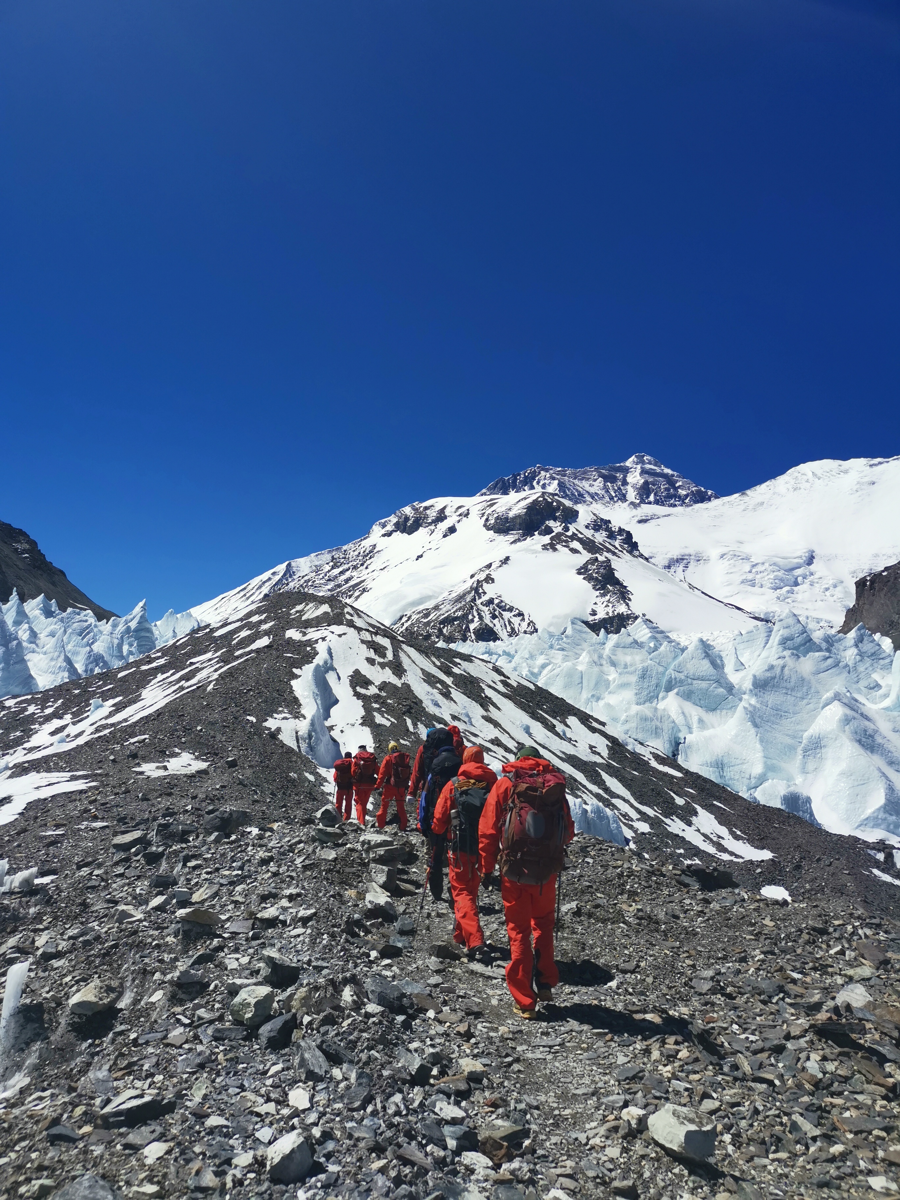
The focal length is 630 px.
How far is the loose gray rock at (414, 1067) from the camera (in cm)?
532.8
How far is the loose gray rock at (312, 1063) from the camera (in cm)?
525.8
